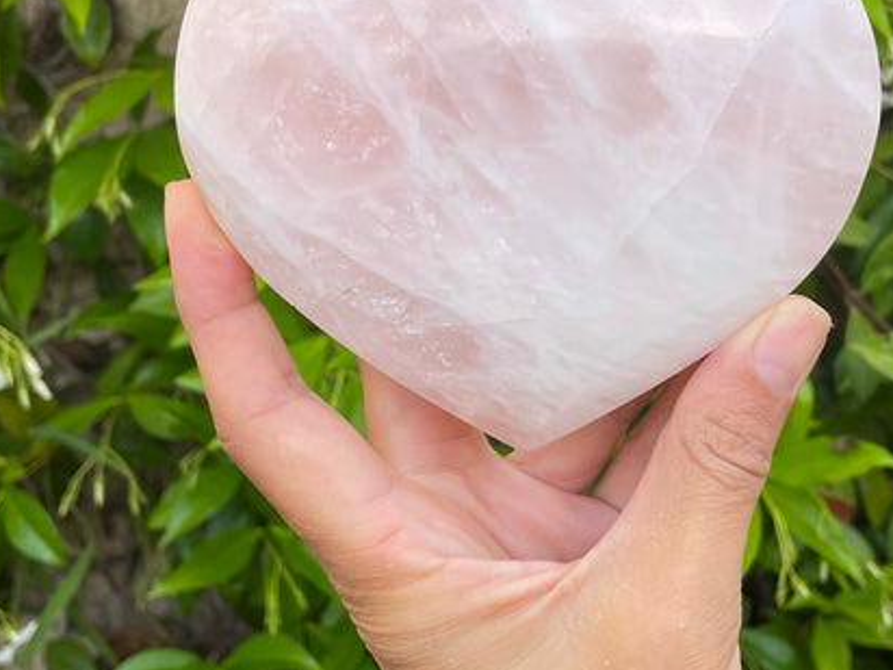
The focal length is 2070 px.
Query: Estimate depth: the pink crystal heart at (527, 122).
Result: 39.4 cm
